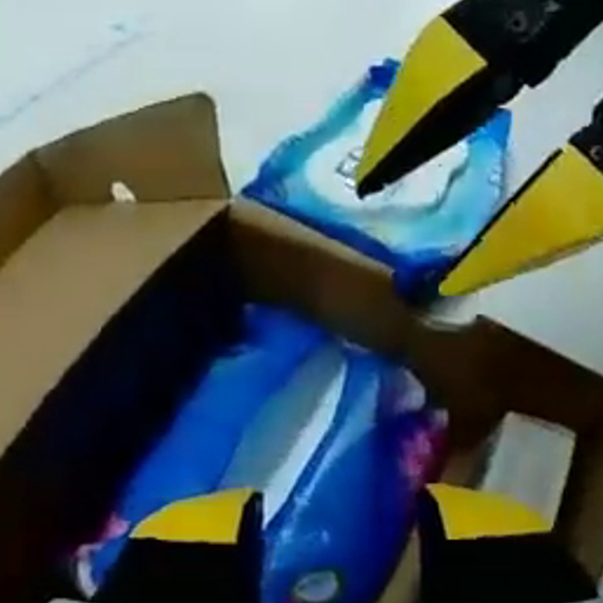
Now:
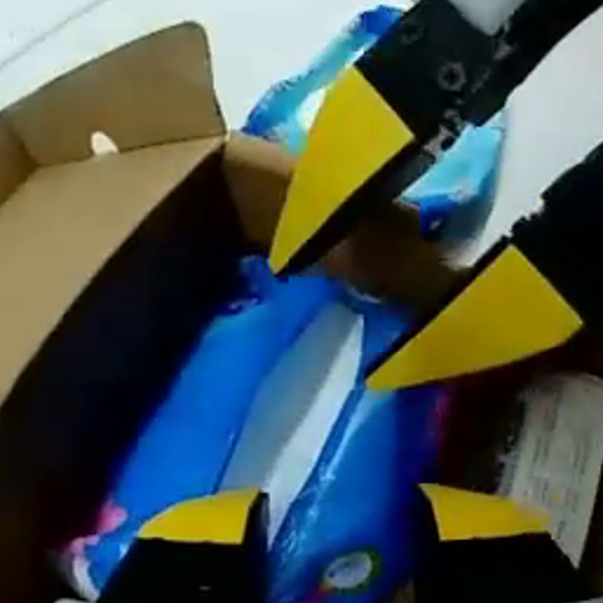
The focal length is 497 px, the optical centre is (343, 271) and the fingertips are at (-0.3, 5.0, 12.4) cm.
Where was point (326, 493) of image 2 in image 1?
[300, 516]
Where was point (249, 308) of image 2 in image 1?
[247, 352]
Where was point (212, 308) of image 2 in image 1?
[214, 351]
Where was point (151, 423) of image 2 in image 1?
[154, 451]
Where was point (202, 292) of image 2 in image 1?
[206, 336]
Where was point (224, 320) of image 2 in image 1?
[224, 361]
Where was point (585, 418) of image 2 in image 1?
[546, 462]
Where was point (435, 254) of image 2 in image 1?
[414, 315]
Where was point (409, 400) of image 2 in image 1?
[385, 435]
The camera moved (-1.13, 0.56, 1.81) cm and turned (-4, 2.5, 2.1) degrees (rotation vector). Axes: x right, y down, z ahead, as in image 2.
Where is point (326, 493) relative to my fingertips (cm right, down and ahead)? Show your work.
In image 1: (300, 516)
Lens distortion: large, but it mostly cancels out here
With the camera's turn undone = (300, 516) rotated by (4, -2.5, -2.1) degrees = (288, 477)
Parallax in x = 288 - 326 = -38 px
Pixels from centre = 288 - 343 = -55 px
Depth = (focal length · move right - pixels from centre · move ahead) / parallax = (497 · (-1.13) - (-55) · 1.81) / (-38) = (-561.61 - (-99.55)) / (-38) = -462.06 / (-38) = 12.2 cm
Right of the camera ≈ -0.5 cm
Down from the camera ≈ 5.9 cm
Offset = (right, down, depth) - fingertips = (-0.5, 5.9, 12.2) - (-0.3, 5.0, 12.4) = (-0.2, 0.9, -0.2) cm
Between the fingers? yes
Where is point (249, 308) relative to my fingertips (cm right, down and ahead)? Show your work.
In image 1: (247, 352)
Lens distortion: too large to triangulate
Depth ≈ 15.5 cm
Right of the camera = (x - centre x) · depth / focal length = (249 - 343) · 15.5 / 497 = -2.9 cm
Down from the camera = (y - centre y) · depth / focal length = (308 - 271) · 15.5 / 497 = 1.2 cm
Offset = (right, down, depth) - fingertips = (-2.9, 1.2, 15.5) - (-0.3, 5.0, 12.4) = (-2.6, -3.8, 3.1) cm
Between the fingers? no
